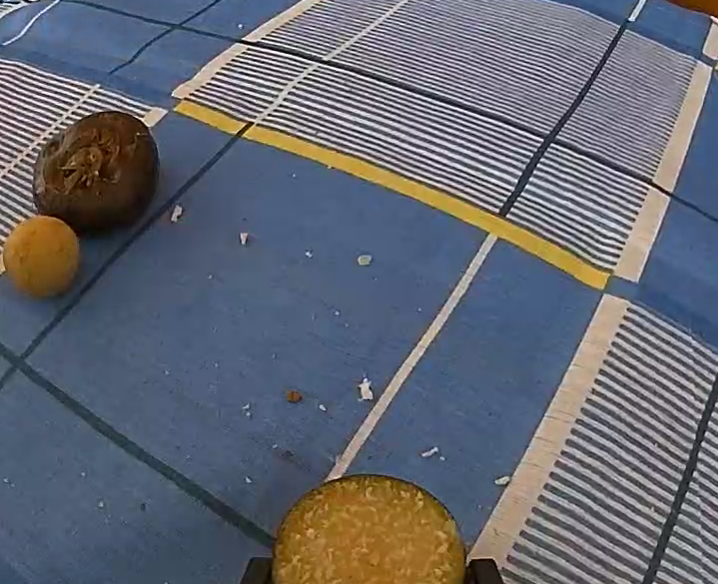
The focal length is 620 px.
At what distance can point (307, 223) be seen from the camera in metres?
0.180

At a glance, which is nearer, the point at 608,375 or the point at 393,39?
the point at 608,375

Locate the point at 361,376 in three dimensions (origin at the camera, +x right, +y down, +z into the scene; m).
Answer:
(0.001, 0.021, 0.150)

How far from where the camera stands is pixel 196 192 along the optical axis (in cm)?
19.0

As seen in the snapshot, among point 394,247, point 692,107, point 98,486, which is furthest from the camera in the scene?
point 692,107

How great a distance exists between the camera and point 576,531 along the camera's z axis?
124mm

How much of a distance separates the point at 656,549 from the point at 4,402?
6.77 inches

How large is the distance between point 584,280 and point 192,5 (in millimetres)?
222

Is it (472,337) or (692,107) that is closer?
(472,337)

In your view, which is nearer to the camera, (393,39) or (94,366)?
(94,366)

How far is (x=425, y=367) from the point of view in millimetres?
151

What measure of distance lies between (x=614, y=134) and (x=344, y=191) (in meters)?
0.100

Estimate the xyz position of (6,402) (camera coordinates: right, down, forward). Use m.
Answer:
(-0.097, 0.026, 0.147)

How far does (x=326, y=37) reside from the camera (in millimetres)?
242

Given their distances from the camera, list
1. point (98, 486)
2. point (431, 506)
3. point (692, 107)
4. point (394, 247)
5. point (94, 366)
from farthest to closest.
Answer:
point (692, 107) > point (394, 247) > point (94, 366) > point (98, 486) > point (431, 506)

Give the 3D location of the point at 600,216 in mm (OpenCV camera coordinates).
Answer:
(74, -26, 179)

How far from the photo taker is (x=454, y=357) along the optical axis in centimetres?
15.2

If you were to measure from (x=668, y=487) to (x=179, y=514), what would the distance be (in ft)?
0.384

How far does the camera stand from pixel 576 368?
14.9 centimetres

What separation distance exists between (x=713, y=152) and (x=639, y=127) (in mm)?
30

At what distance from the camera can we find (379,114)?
20.9cm

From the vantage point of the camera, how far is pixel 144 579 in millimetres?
120

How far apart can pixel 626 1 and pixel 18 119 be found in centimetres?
28.1
